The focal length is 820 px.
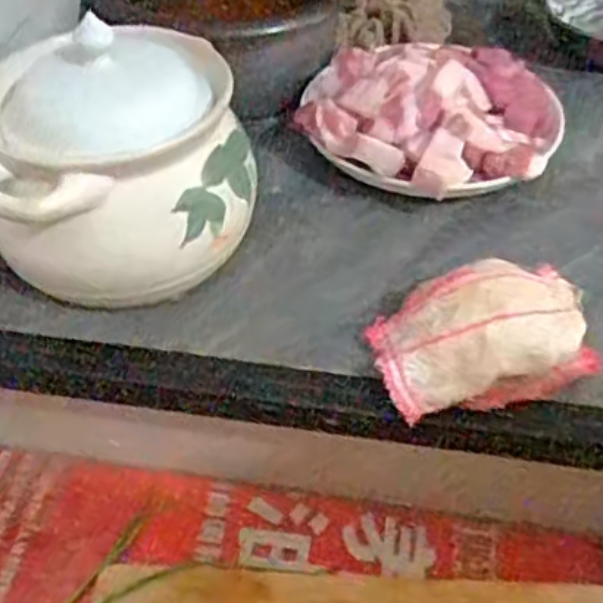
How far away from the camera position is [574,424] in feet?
1.517

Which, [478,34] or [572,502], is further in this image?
[478,34]

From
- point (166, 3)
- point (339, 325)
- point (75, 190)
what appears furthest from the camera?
point (166, 3)

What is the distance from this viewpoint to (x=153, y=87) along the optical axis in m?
0.493

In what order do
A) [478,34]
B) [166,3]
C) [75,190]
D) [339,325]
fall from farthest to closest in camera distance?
1. [478,34]
2. [166,3]
3. [339,325]
4. [75,190]

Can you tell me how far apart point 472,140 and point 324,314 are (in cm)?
16.5

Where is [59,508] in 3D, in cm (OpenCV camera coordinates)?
(-16.6, 14.2, 56.8)

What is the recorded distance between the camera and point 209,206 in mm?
490

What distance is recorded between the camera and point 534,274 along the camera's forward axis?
1.592ft

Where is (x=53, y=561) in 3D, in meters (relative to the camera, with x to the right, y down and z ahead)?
(-0.164, 0.172, 0.550)

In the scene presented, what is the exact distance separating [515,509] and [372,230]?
0.215m

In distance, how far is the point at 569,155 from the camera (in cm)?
63.3

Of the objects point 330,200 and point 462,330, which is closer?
point 462,330

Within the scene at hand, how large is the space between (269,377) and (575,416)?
17.5cm

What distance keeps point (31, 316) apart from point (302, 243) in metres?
0.185

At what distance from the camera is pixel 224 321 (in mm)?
505

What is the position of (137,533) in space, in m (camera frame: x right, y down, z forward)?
(-0.109, 0.153, 0.548)

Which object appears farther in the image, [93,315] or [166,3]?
[166,3]

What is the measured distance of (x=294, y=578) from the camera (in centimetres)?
52.3

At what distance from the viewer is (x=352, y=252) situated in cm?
56.0

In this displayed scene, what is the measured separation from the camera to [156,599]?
51.4 cm

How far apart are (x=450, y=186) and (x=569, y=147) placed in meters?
0.144

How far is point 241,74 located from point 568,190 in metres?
0.300
